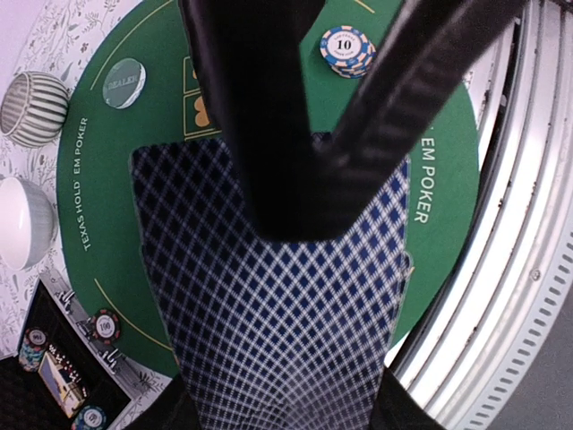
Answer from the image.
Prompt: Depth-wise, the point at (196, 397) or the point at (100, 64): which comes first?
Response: the point at (196, 397)

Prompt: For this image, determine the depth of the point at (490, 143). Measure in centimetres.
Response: 23.5 centimetres

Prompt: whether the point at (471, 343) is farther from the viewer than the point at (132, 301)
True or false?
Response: false

